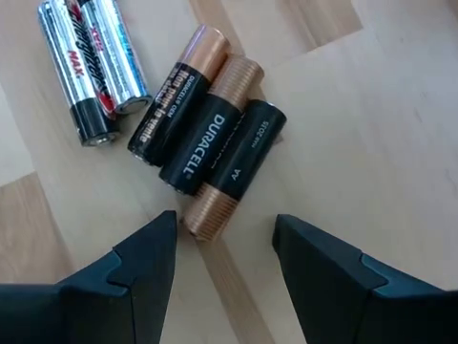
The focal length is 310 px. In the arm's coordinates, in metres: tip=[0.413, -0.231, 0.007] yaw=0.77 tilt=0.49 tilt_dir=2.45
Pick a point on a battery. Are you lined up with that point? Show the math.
Battery: pixel (104, 22)
Where the gripper would land: (229, 228)
Error right in the picture ≈ -0.040 m
Error up in the picture ≈ 0.067 m
Picture right, in the arm's axes = (cos(yaw), sin(yaw)) = (cos(0.77), sin(0.77)) = (0.718, 0.696)
Picture up, in the arm's axes = (-sin(yaw), cos(yaw)) = (-0.696, 0.718)
Move = error right × picture right + error up × picture up = -0.040 × (0.718, 0.696) + 0.067 × (-0.696, 0.718) = (-0.075, 0.020) m
New position = tip + move = (0.413, -0.231) + (-0.075, 0.020) = (0.338, -0.211) m
Length of the move = √((-0.075)² + 0.020²) = 0.078 m
Lined up (within 0.02 m)? 0.078 ≥ 0.02, so no
